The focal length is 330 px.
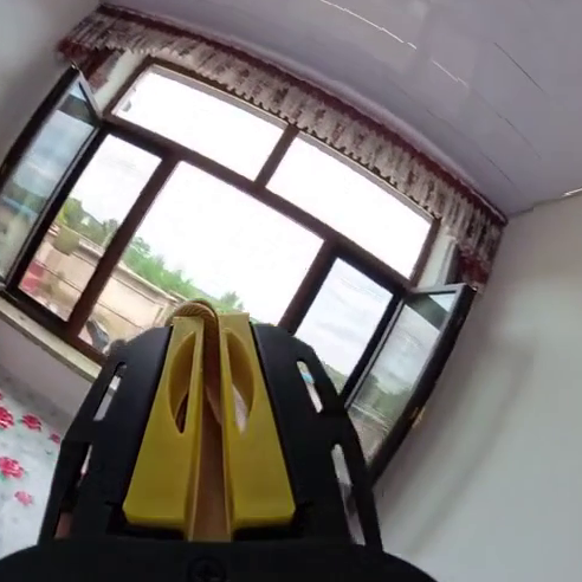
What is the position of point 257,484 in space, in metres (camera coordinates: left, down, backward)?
(0.005, 0.039, -0.061)

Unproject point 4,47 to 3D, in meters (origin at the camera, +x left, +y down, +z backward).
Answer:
(1.324, -1.328, -1.001)

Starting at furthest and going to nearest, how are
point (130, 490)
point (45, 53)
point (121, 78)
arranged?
point (121, 78) > point (45, 53) > point (130, 490)

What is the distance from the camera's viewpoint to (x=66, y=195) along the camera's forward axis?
166.4cm

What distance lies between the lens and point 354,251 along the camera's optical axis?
204.6 cm

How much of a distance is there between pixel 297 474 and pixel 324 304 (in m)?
1.940

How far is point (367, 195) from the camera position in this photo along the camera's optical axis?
6.958 ft

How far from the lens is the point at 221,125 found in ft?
6.391

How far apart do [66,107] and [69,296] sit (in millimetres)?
1089

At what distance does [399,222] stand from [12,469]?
2.427 metres

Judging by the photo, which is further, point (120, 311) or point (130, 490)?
point (120, 311)

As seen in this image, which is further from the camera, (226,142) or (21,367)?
(226,142)

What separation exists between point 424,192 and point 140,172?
5.579ft

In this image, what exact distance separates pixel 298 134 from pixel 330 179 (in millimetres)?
350

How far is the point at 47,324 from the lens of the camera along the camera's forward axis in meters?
1.556

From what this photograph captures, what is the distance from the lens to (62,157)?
1.513 m

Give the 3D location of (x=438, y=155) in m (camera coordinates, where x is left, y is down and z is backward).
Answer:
(-0.947, -0.825, -1.944)

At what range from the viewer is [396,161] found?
1917mm

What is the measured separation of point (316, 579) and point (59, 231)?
2164 mm

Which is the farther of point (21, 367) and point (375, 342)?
point (375, 342)

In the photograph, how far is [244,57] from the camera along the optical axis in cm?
174.6

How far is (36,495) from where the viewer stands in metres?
0.772

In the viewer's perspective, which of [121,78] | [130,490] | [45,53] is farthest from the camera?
[121,78]
